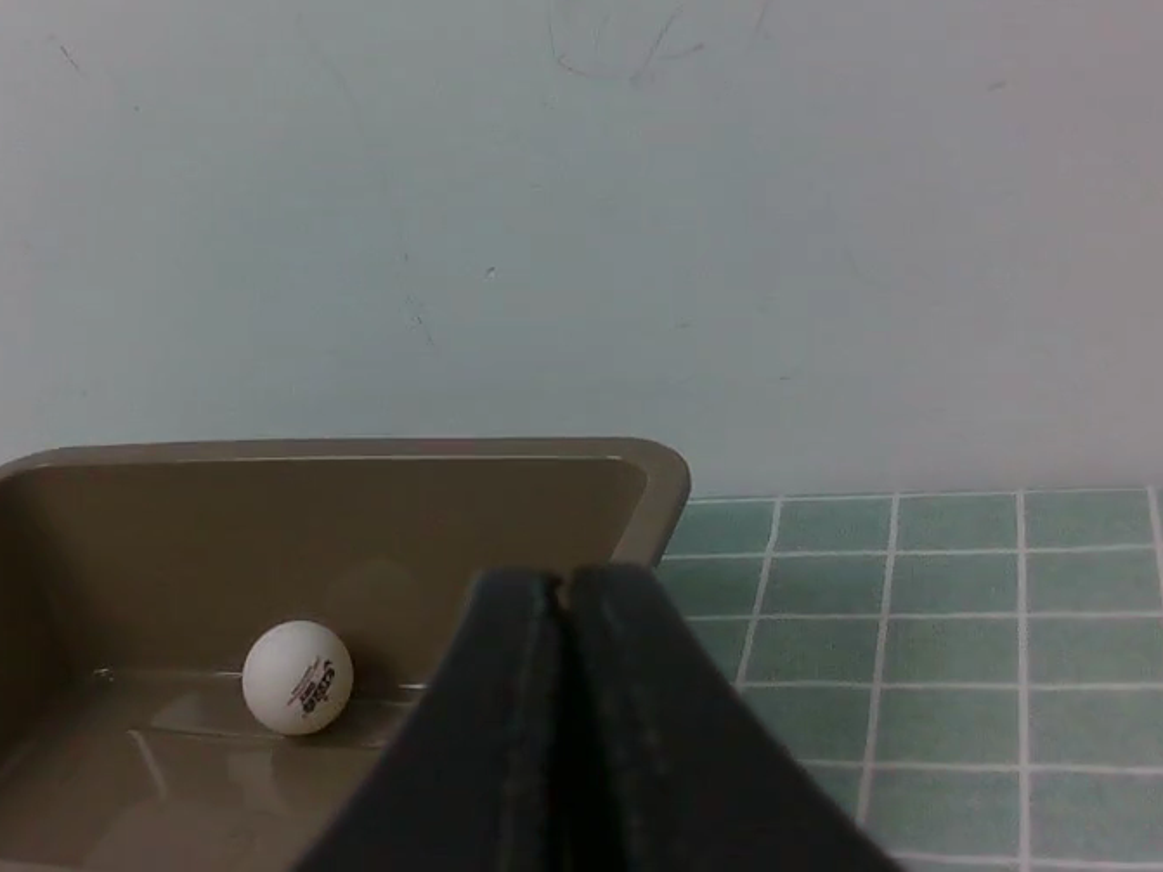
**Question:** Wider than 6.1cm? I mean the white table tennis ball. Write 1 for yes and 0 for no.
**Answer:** 0

